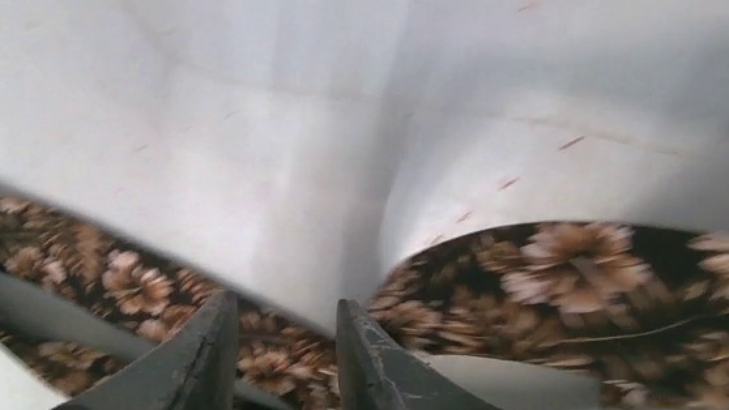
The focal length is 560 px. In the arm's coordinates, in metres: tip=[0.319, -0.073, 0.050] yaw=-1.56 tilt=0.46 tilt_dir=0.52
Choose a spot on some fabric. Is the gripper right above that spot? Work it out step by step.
Fabric: at (687, 315)
Where the gripper would land: (310, 243)
Gap right in the image ≈ 0.104 m
Gap up in the image ≈ 0.001 m
Image right, in the arm's axes = (cos(yaw), sin(yaw)) = (cos(-1.56), sin(-1.56)) = (0.011, -1.000)
Image up, in the arm's axes = (-sin(yaw), cos(yaw)) = (1.000, 0.011)
Move = gap right × image right + gap up × image up = 0.104 × (0.011, -1.000) + 0.001 × (1.000, 0.011) = (0.002, -0.104) m
Goal = tip + move = (0.319, -0.073) + (0.002, -0.104) = (0.321, -0.177) m
Length of the move = √(0.002² + (-0.104)²) = 0.104 m
Lined up (within 0.02 m)? 0.104 ≥ 0.02, so no
